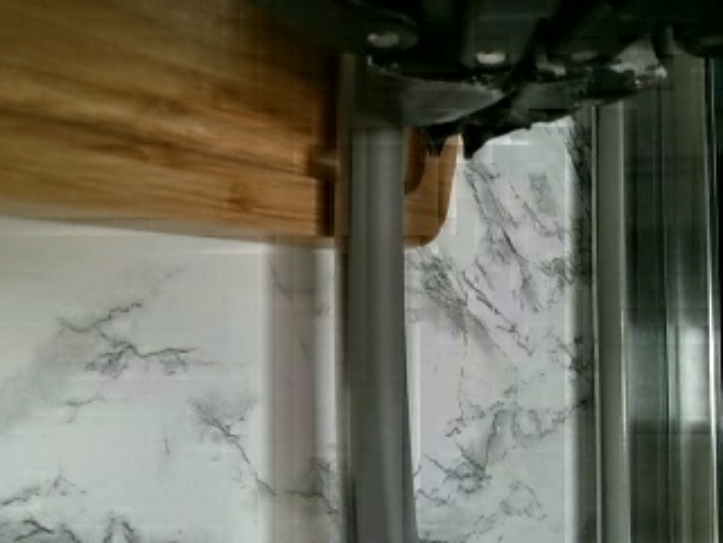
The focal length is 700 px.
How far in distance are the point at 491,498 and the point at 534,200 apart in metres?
0.12

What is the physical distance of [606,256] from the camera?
312 mm

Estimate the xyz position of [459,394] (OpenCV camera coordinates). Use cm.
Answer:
(3.5, 4.3, 24.8)

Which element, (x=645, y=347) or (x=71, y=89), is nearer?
(x=71, y=89)

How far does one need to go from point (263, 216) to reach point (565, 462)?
0.20 m

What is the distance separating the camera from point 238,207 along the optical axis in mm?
155

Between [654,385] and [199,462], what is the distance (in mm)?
208

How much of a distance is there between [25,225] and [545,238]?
21.5cm

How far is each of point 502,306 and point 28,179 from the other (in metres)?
0.19

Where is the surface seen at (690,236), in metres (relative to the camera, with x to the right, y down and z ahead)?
(0.136, -0.015, 0.297)

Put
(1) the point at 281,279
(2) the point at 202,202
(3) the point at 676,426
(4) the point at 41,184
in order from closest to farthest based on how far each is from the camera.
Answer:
1. (4) the point at 41,184
2. (2) the point at 202,202
3. (1) the point at 281,279
4. (3) the point at 676,426

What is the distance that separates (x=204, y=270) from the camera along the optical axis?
0.17 m

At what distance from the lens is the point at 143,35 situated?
5.45 inches

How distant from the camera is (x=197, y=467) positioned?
16.8 centimetres

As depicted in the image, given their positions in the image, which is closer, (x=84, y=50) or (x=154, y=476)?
(x=84, y=50)

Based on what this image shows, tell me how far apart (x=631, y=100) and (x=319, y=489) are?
0.22m

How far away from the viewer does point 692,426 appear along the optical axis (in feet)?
0.96

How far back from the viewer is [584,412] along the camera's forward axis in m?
0.31

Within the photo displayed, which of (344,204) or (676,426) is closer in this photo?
(344,204)

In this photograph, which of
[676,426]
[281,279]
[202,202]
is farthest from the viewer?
[676,426]

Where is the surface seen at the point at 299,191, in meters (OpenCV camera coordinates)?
(-0.015, -0.020, 0.169)

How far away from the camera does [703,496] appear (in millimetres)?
285

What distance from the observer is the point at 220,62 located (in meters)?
0.15
